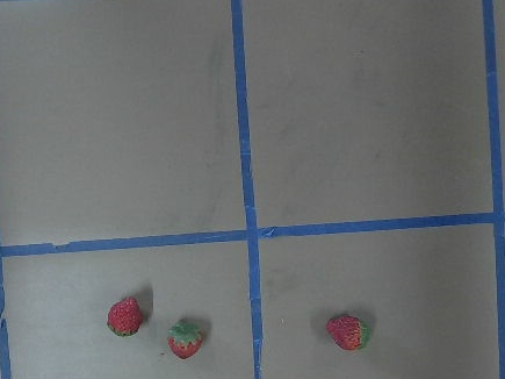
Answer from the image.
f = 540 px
Q1. need width of the strawberry located at 124,315
(in inches) Just the number.
A1. 1.2

Q2. What's the z-distance of the strawberry located at 124,315 from the camera (inches)? Just the number.
A2. 19.2

